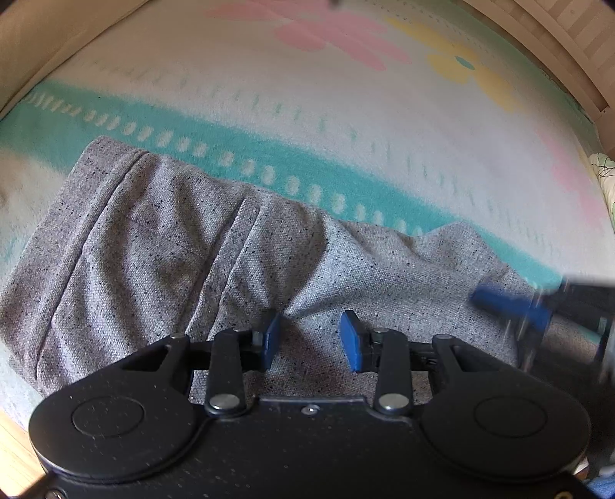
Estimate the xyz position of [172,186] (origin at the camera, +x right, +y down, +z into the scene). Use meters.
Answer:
(-0.086, -0.043, 0.159)

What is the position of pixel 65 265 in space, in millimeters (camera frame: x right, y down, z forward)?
(-148, 6, 125)

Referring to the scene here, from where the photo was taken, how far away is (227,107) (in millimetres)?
226

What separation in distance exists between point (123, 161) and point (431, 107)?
34.0 cm

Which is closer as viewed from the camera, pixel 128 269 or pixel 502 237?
pixel 128 269

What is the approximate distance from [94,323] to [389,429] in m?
0.16

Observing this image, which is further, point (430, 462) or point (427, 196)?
point (427, 196)

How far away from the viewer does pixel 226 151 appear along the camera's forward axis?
0.21 metres

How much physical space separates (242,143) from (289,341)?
158 millimetres

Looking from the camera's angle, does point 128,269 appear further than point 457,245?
No

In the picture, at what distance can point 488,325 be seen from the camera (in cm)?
18.3

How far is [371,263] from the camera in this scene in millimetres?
173

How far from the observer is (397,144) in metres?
0.26

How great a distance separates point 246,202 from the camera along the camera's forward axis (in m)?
0.17

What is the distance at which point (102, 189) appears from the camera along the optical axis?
148mm

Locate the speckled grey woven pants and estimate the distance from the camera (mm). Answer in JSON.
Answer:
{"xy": [162, 249], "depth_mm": 147}

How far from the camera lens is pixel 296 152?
0.23 meters

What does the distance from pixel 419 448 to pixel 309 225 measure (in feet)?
0.47
